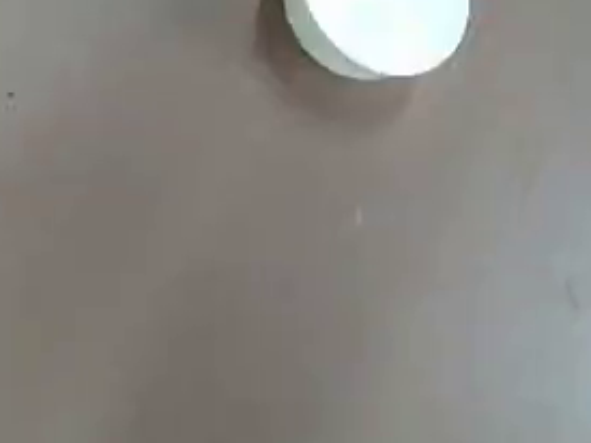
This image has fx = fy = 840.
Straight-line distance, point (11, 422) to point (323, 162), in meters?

About 0.239 m, straight-line.

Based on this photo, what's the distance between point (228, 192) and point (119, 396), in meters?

I get 0.133 m.

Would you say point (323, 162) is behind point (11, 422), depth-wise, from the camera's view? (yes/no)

Yes.

